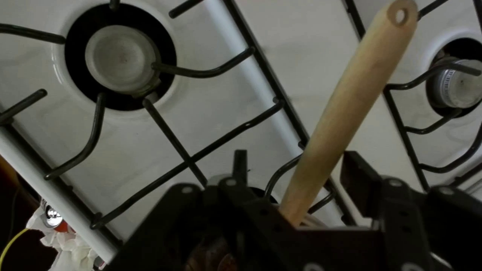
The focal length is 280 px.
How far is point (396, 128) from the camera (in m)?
0.32
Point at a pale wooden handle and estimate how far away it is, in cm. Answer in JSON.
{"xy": [375, 59], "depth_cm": 12.6}
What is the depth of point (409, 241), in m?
0.08
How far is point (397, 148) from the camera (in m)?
0.33
